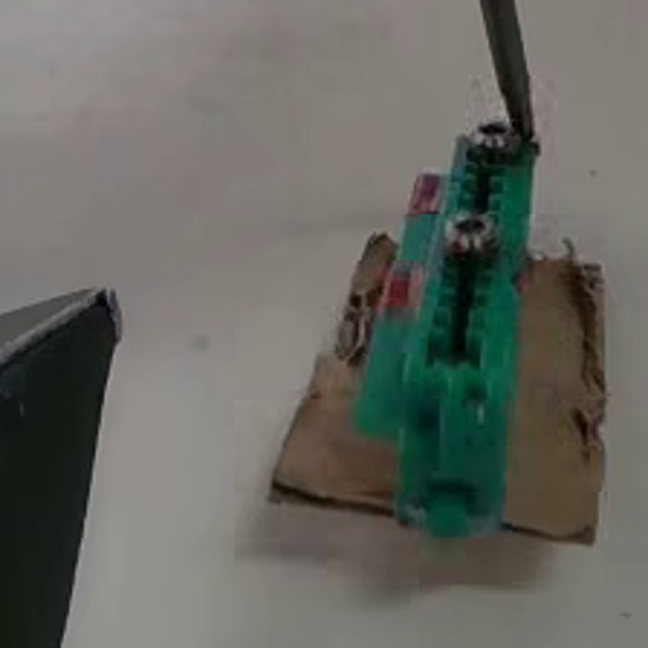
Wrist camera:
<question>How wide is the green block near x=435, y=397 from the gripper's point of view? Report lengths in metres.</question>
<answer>~0.013 metres</answer>
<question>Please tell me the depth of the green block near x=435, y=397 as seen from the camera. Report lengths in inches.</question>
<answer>~3.7 inches</answer>
